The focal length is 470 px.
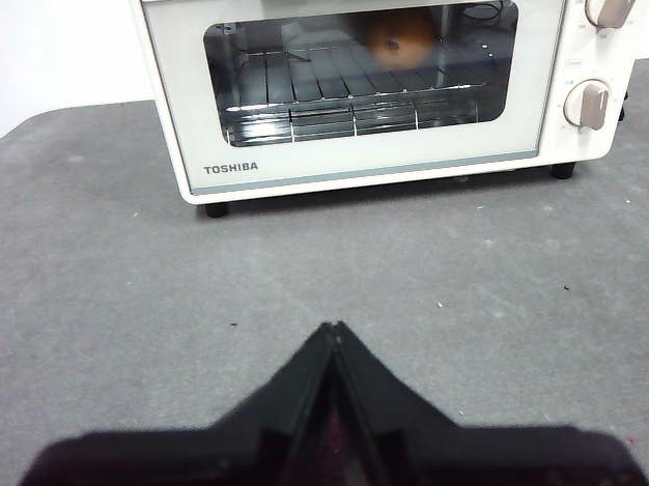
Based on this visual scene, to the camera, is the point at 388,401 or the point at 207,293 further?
the point at 207,293

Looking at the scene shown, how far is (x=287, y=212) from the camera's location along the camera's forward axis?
1.374ft

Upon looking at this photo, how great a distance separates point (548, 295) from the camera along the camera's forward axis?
30.6cm

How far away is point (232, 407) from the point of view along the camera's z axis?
0.253 m

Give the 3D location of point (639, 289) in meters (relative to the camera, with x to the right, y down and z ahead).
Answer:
(0.205, 0.030, 0.304)

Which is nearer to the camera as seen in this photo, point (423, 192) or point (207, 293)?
point (207, 293)

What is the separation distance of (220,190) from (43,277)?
149mm

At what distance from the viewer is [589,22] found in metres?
0.337

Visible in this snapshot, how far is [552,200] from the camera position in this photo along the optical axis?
403mm

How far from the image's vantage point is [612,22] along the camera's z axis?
32.9cm

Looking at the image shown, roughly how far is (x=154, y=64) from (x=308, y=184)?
141 mm

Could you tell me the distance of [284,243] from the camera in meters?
0.380

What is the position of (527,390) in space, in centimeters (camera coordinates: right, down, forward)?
(10.7, 7.8, 24.8)

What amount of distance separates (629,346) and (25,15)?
0.802m

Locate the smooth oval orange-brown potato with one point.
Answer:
(402,35)

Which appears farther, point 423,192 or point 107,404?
point 423,192

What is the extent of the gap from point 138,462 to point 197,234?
0.359 m

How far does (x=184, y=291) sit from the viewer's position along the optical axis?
0.338 metres
